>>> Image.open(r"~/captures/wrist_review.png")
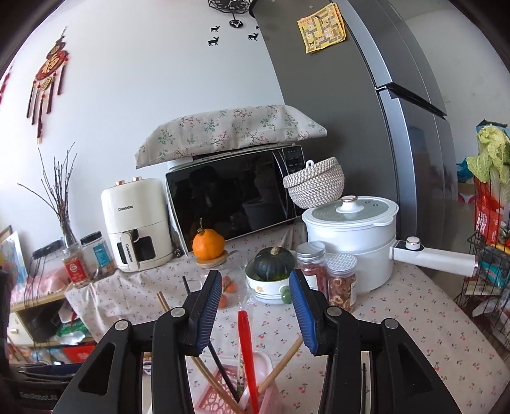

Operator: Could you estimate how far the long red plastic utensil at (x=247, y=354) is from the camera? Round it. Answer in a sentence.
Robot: Measured from the camera, the long red plastic utensil at (x=247, y=354) is 15 cm away.
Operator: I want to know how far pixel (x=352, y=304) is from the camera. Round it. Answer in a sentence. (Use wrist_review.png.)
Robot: The estimated depth of pixel (x=352, y=304) from the camera is 33 cm.
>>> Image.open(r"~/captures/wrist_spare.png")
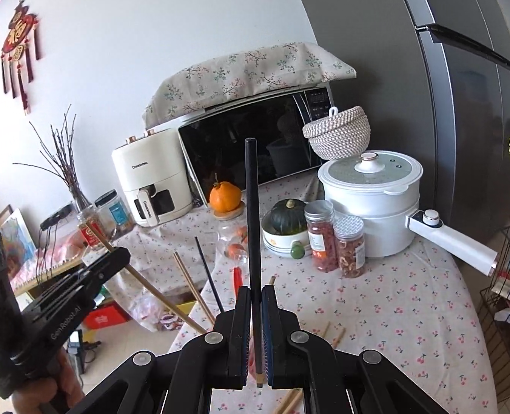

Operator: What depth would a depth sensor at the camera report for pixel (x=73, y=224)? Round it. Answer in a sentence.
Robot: In this image, the depth of pixel (x=73, y=224) is roughly 87 cm.
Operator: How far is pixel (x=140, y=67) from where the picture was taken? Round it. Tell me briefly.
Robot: The distance from the camera to pixel (x=140, y=67) is 74 cm.
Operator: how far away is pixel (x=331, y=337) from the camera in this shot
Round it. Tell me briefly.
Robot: Measured from the camera, pixel (x=331, y=337) is 33 cm away.
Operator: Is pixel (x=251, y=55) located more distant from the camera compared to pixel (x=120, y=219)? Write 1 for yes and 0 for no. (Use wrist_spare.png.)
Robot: 0
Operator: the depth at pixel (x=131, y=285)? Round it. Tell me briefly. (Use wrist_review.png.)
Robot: In camera coordinates, pixel (x=131, y=285) has a depth of 51 cm.
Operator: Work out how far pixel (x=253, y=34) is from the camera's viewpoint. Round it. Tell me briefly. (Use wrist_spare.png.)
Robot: The z-distance from the camera to pixel (x=253, y=34) is 78 cm.
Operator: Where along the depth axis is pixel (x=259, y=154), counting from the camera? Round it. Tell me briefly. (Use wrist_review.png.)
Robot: The distance from the camera to pixel (x=259, y=154) is 59 cm.
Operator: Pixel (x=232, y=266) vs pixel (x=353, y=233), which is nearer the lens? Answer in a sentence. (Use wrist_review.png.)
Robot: In the depth comparison of pixel (x=232, y=266) and pixel (x=353, y=233), the closer one is pixel (x=353, y=233).
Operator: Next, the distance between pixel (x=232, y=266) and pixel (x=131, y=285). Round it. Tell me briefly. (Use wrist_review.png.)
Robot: The estimated distance from pixel (x=131, y=285) to pixel (x=232, y=266) is 36 cm.
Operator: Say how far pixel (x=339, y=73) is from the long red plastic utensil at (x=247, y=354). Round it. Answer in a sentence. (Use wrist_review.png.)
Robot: The long red plastic utensil at (x=247, y=354) lies at a distance from pixel (x=339, y=73) of about 81 cm.
